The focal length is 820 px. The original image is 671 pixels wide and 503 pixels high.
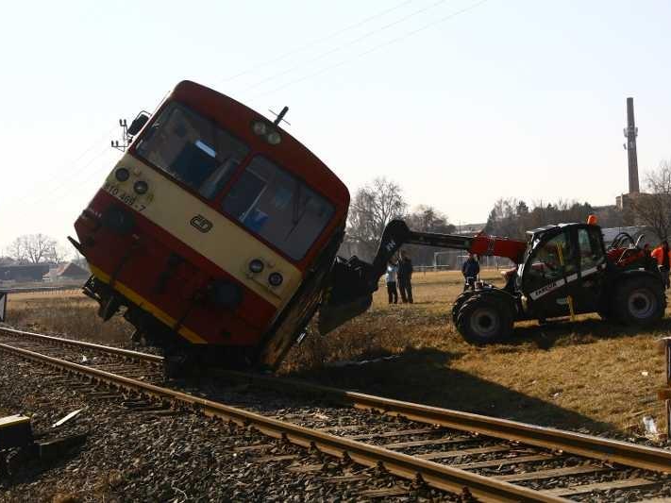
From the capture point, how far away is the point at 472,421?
25.4 feet

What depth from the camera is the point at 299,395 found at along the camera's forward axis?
10495 millimetres

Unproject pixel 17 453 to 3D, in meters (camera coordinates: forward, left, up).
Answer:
(8.18, 3.15, -2.00)

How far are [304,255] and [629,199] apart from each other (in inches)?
1911

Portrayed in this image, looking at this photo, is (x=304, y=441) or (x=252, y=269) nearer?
(x=304, y=441)

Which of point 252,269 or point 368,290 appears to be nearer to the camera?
point 252,269

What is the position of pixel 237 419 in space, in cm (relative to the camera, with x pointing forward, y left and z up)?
(865, 103, -177)

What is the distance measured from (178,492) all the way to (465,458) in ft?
7.61

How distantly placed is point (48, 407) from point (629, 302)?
912 cm

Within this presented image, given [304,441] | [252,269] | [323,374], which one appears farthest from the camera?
[323,374]

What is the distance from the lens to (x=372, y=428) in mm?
8104

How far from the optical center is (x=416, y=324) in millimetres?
17283

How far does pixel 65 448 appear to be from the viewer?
8303mm

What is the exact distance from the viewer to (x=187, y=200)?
1082 cm

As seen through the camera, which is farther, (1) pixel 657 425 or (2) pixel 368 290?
(2) pixel 368 290

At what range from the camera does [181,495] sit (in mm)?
6277

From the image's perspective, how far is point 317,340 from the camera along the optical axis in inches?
570

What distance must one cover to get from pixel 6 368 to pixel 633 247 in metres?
11.8

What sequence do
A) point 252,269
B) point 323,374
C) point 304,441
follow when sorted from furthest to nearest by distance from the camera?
point 323,374, point 252,269, point 304,441

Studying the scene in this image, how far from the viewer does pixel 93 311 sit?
1174 inches

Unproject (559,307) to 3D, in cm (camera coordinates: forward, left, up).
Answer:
(1377, -377, -94)

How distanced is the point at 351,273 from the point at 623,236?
542cm

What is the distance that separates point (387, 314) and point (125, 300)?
997cm
